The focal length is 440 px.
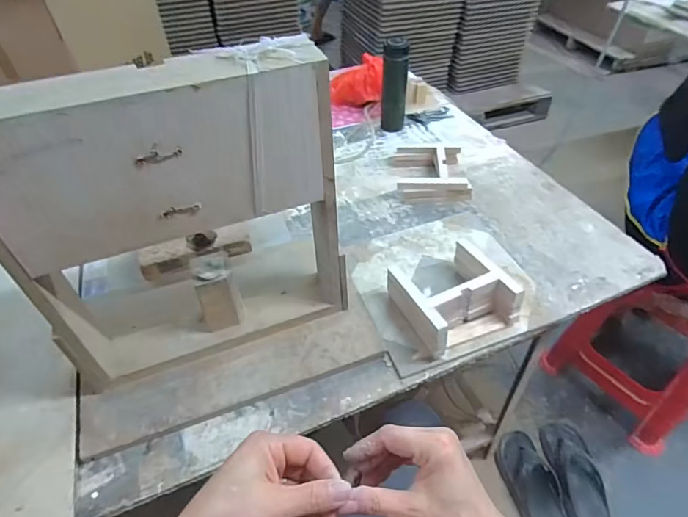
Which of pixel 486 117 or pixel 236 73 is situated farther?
pixel 486 117

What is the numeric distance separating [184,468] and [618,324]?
1.43 meters

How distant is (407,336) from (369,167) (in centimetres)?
50.1

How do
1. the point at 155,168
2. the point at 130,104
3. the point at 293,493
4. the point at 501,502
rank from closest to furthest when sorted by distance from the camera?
the point at 293,493
the point at 130,104
the point at 155,168
the point at 501,502

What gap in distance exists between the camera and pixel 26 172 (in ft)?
1.37

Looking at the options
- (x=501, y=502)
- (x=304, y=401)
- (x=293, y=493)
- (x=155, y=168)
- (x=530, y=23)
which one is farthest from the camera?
(x=530, y=23)

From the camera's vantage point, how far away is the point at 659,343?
1368 mm

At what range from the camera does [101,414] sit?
0.64 metres

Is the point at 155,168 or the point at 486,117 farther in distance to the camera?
the point at 486,117

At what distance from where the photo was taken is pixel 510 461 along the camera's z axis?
3.848 ft

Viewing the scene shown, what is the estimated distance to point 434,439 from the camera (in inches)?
14.83

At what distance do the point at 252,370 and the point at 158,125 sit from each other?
0.40 metres

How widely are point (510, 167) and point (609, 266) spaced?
1.083 feet

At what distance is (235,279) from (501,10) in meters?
2.10

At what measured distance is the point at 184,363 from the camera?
2.237 feet

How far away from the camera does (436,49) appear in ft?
7.29

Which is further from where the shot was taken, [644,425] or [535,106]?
[535,106]

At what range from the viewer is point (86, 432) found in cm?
62.4

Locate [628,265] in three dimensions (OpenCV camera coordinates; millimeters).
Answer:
(524, 13, 805)

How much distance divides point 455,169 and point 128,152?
772 millimetres

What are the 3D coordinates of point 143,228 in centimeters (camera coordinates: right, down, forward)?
(-23.3, -3.5, 50.8)

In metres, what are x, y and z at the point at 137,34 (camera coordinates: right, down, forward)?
(-0.612, -0.664, 1.298)

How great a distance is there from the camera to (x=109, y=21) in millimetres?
1214
